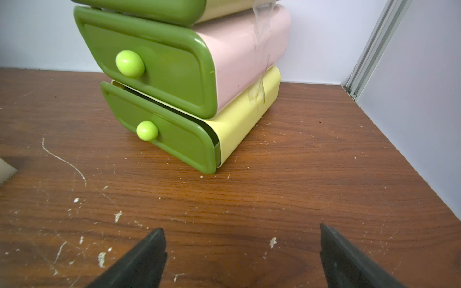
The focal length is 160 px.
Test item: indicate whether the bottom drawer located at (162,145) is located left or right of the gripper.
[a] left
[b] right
[a] left
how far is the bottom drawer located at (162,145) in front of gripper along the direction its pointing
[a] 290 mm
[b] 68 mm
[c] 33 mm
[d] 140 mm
[d] 140 mm
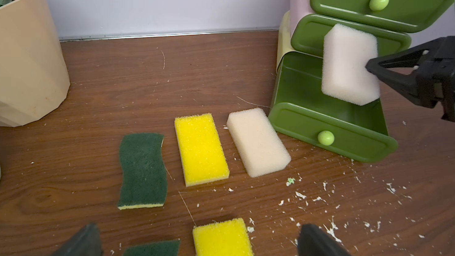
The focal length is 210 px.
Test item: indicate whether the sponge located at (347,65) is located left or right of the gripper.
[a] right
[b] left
[a] right
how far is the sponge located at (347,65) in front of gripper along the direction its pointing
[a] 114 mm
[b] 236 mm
[b] 236 mm
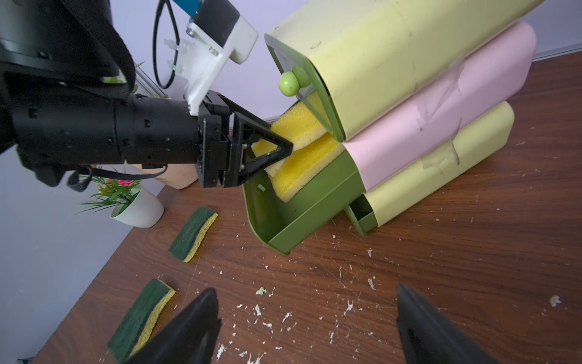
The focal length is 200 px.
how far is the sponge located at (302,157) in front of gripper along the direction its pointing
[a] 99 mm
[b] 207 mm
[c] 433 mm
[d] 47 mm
[b] 207 mm
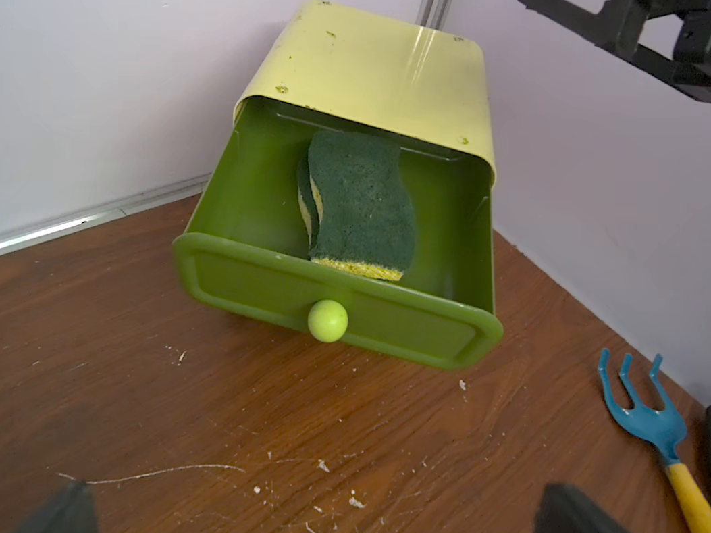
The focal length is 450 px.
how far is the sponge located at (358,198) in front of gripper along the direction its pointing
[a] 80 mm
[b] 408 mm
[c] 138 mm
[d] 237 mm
[d] 237 mm
